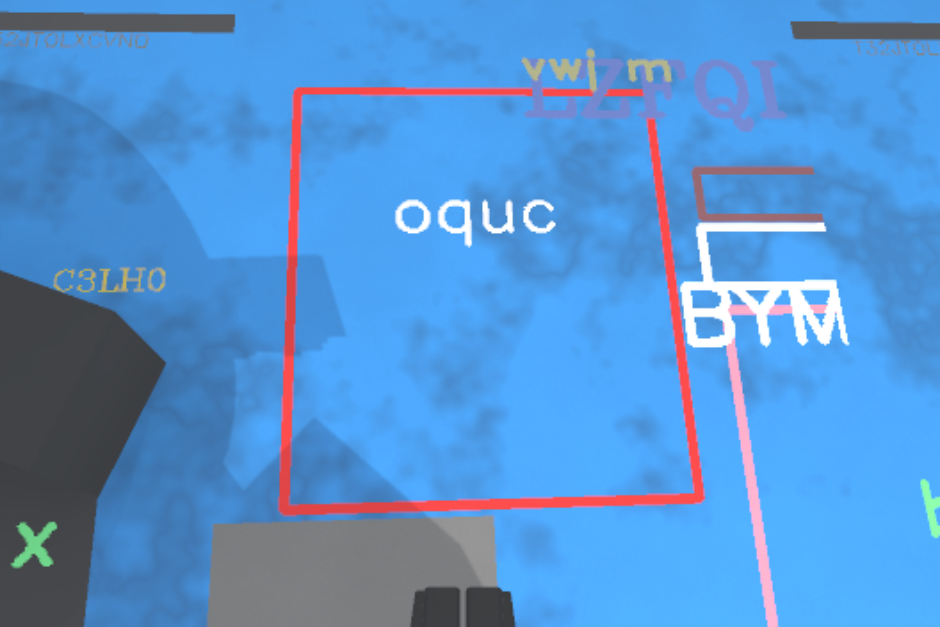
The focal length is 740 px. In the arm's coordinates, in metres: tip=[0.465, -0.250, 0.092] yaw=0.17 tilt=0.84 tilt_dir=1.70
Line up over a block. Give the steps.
Block: at (13, 366)
Where the gripper would land if lowered straight down: (447, 612)
Gap right in the image: about -0.114 m
Gap up in the image: about 0.060 m
Image right, in the arm's axes = (cos(yaw), sin(yaw)) = (cos(0.17), sin(0.17)) = (0.986, 0.169)
Image up, in the arm's axes = (-sin(yaw), cos(yaw)) = (-0.169, 0.986)
Move = gap right * image right + gap up * image up = -0.114 * (0.986, 0.169) + 0.060 * (-0.169, 0.986) = (-0.123, 0.040) m
New position = tip + move = (0.465, -0.250) + (-0.123, 0.040) = (0.342, -0.210) m
Length of the move = sqrt((-0.123)^2 + 0.040^2) = 0.129 m
Lined up already (within 0.02 m)? 0.129 >= 0.02, so no
